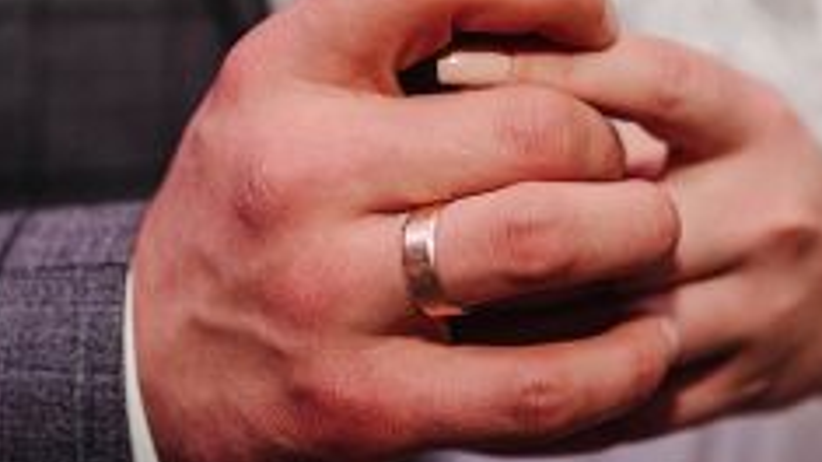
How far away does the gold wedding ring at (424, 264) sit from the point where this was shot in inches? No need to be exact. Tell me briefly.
The gold wedding ring at (424, 264) sits about 21 inches away.
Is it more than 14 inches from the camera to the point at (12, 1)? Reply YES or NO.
YES.
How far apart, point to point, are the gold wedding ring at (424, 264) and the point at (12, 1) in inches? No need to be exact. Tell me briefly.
About 9 inches, straight-line.
